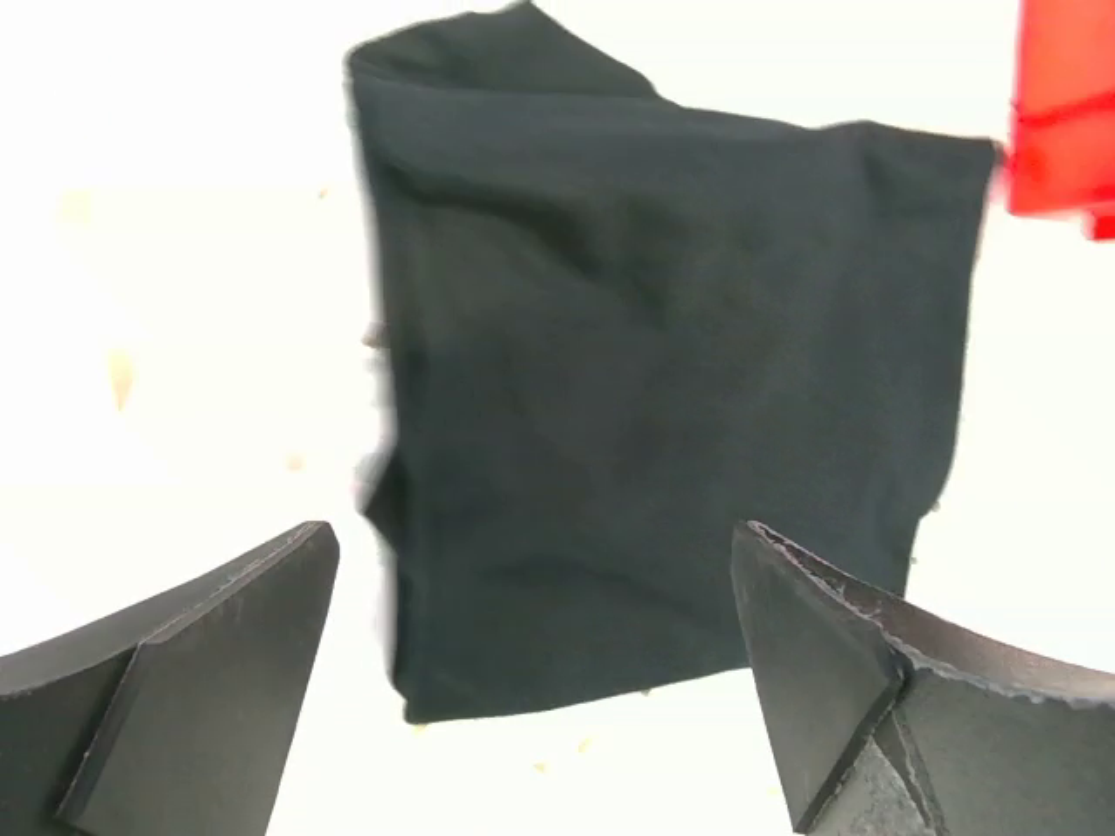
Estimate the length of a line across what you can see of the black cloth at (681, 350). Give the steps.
Real span ≈ 22.4 cm
Endpoints: (671, 104), (696, 676)
Apparent span = sqrt((696 - 671)^2 + (676 - 104)^2) = 573 px
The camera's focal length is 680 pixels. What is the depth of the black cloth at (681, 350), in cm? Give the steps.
Depth = focal length * real span / apparent span = 680 * 22.4 / 573 = 26.6 cm
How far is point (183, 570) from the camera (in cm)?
20.2
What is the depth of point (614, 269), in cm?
24.1
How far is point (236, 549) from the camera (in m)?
0.208
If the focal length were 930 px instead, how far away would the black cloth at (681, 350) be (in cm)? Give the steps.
Depth = focal length * real span / apparent span = 930 * 22.4 / 573 = 36.4 cm
